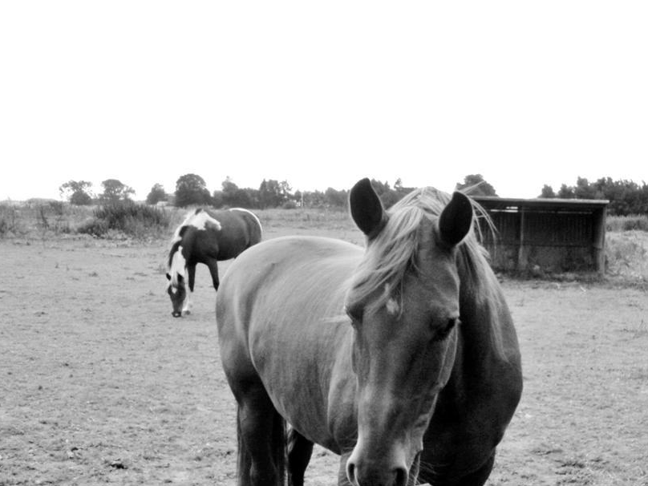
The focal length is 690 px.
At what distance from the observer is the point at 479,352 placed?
2.46m

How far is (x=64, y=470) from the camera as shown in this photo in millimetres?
4695

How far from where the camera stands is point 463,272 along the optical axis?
2414 mm

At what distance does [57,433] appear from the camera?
5.46m

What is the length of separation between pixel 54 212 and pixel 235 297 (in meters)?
35.9

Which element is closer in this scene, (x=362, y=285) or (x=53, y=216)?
(x=362, y=285)

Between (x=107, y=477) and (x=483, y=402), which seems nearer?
(x=483, y=402)

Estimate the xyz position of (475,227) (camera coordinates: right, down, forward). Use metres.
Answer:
(0.60, -0.06, 2.68)

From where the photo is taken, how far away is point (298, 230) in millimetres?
28373

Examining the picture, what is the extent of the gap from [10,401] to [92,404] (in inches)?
27.5

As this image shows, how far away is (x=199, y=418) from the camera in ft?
19.8

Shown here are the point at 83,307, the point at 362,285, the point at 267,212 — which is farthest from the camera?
the point at 267,212

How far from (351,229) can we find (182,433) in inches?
928

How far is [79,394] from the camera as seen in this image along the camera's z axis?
6.62m

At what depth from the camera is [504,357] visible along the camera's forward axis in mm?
2558

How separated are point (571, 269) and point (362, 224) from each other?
48.5 feet

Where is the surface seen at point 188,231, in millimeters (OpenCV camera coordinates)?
(-2388, -197, 12469)

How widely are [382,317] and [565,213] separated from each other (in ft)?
50.4

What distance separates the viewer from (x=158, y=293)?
1377 cm

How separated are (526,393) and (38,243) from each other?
72.2 ft

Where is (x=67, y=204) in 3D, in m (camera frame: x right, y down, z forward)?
(-15.45, -2.26, 43.12)

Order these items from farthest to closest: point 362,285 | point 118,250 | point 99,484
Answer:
point 118,250 > point 99,484 > point 362,285

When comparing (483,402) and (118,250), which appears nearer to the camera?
(483,402)
